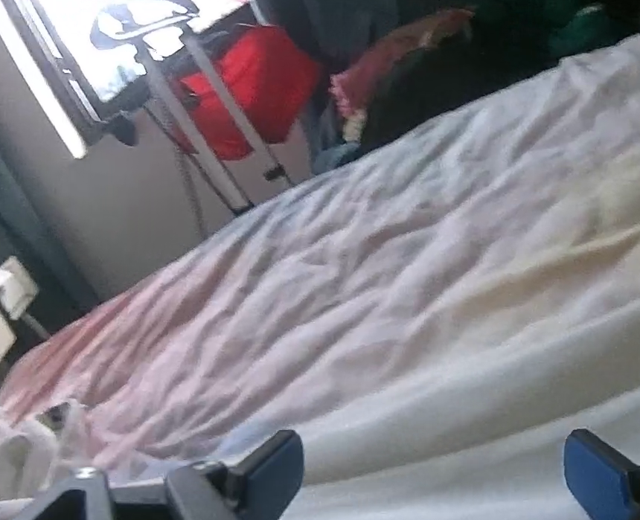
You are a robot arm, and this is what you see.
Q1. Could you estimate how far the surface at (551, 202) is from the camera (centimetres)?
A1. 34.0 cm.

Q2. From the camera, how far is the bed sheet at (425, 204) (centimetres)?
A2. 43.5 cm.

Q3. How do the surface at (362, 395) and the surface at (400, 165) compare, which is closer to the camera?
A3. The surface at (362, 395).

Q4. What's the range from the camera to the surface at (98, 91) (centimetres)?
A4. 176.8 cm.

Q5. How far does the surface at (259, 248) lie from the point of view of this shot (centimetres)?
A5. 54.6 cm.

